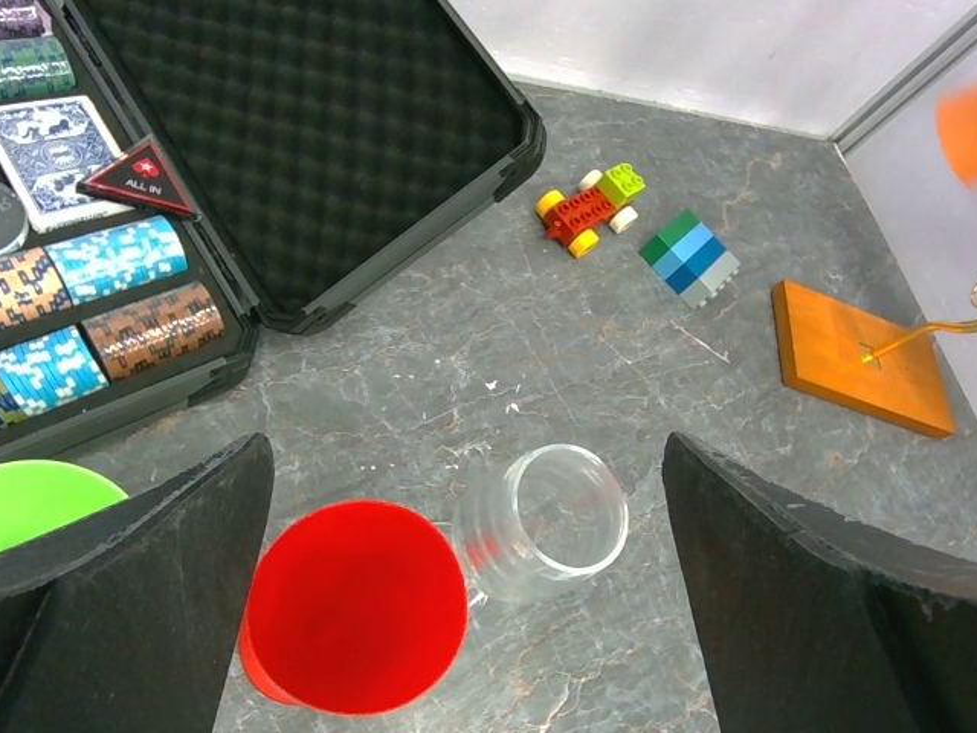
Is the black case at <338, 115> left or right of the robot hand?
Looks like left.
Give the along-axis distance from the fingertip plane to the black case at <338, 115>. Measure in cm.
32.2 cm from the fingertips.
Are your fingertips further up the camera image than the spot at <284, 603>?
Yes.
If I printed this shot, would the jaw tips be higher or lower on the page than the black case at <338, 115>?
In the shot, the jaw tips appear lower than the black case at <338, 115>.
